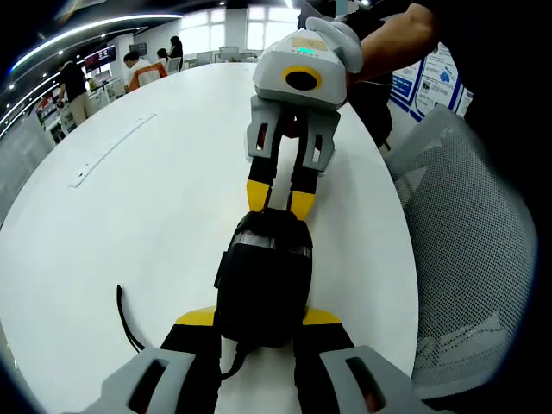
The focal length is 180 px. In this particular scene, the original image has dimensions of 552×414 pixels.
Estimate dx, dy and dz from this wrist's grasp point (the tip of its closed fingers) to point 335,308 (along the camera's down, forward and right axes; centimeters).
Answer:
(2.4, 3.2, 6.0)

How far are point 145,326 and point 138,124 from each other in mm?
504

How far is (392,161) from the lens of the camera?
33.4 centimetres

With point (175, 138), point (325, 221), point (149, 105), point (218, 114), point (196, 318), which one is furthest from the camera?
point (149, 105)

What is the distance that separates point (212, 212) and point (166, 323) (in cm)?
13.0

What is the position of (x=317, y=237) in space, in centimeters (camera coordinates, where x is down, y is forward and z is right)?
(2.0, 19.0, 5.4)

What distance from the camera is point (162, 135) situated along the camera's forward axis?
1.023 ft

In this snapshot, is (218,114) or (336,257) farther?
(218,114)

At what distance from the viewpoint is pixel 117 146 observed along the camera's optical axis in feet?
0.997

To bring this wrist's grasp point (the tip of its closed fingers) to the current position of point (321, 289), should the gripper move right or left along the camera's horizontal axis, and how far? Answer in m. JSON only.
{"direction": "right", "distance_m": 0.047}

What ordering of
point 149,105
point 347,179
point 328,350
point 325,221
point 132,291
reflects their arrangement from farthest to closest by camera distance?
point 149,105
point 347,179
point 325,221
point 132,291
point 328,350

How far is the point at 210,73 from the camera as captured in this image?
30.01 inches

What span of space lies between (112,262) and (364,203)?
1.088 ft

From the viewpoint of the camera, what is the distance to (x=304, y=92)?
4.35 inches

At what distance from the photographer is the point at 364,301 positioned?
0.150 metres

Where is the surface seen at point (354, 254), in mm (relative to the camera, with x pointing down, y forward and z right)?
(38, 180, 94)

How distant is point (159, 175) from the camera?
238mm

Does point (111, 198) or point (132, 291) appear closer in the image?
point (132, 291)

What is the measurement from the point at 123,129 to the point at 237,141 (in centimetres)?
39.0

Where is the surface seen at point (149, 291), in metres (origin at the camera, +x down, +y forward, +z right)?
(0.072, 0.145, -0.117)

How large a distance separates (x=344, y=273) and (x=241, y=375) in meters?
0.137

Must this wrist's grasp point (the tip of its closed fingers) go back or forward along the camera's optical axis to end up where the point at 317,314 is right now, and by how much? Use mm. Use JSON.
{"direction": "back", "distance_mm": 26}

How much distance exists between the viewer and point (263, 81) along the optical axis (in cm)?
10.9

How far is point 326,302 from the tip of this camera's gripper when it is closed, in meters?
0.065

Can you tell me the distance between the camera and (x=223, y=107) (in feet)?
1.292

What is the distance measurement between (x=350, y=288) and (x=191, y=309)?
15.2cm

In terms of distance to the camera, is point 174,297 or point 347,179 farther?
point 347,179
